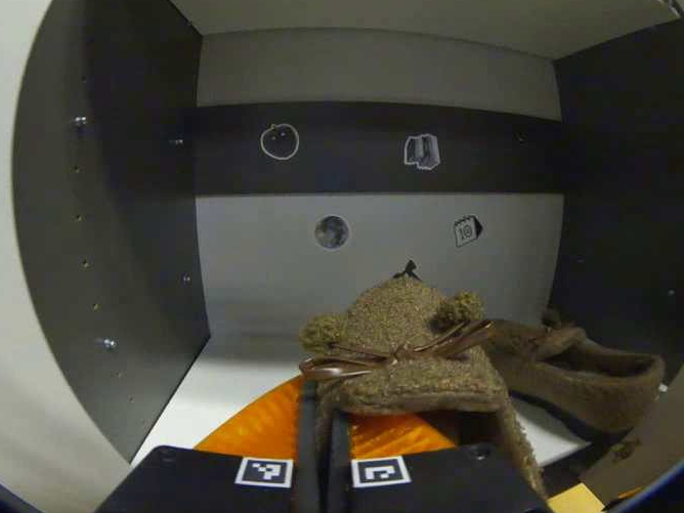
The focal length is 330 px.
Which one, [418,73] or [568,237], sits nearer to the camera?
[418,73]

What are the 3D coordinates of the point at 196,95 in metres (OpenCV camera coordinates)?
(-0.173, -0.213, 0.316)

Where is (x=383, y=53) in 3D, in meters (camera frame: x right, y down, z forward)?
(0.054, -0.271, 0.318)

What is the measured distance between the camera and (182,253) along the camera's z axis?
1.052 feet

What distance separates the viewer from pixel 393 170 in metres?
0.362

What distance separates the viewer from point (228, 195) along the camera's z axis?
0.358 metres

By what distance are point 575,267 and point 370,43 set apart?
429 millimetres

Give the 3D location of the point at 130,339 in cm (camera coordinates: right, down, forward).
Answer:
(-15.9, 7.8, 20.6)

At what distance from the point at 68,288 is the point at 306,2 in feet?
1.186

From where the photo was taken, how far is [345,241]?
38.4 centimetres

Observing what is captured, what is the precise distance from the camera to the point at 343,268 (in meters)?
0.394

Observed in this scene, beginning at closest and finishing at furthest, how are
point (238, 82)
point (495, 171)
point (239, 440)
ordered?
point (239, 440)
point (238, 82)
point (495, 171)

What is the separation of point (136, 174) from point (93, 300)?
11.8cm

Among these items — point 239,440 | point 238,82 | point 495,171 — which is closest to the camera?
point 239,440

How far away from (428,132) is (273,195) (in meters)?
0.201

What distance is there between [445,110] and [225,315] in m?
0.403

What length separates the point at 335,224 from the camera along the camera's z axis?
377 mm

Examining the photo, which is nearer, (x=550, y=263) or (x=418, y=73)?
(x=418, y=73)

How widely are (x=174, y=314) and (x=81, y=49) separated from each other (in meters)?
0.279

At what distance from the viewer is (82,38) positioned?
4.01 inches

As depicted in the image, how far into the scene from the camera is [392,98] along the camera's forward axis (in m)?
0.337

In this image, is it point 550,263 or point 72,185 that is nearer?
point 72,185

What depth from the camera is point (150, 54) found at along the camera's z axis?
7.49 inches
